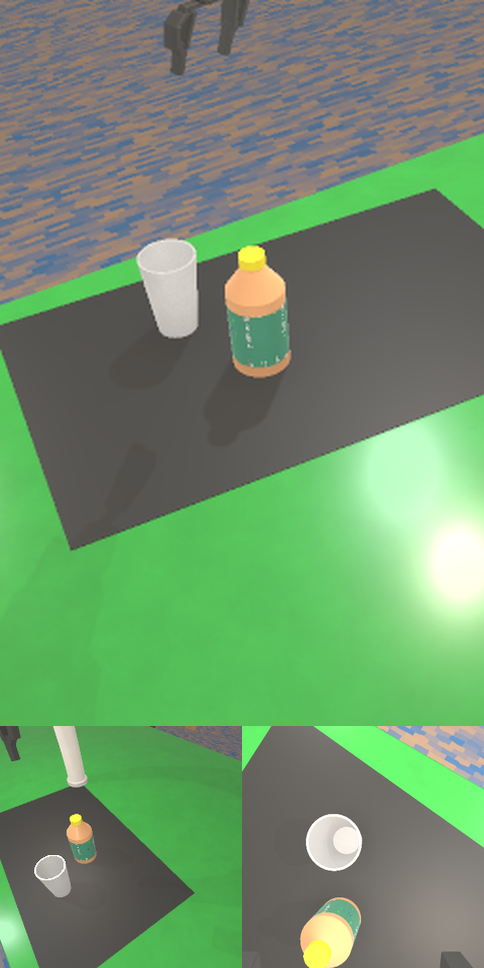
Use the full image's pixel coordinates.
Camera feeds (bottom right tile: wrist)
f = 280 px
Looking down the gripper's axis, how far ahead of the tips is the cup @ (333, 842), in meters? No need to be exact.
Around 0.34 meters to go.
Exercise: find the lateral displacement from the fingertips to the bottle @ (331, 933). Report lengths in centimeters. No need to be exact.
2 centimeters to the left, more or less.
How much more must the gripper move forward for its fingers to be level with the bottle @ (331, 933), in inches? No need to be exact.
I'd say 8 inches.
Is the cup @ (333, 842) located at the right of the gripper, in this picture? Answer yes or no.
no
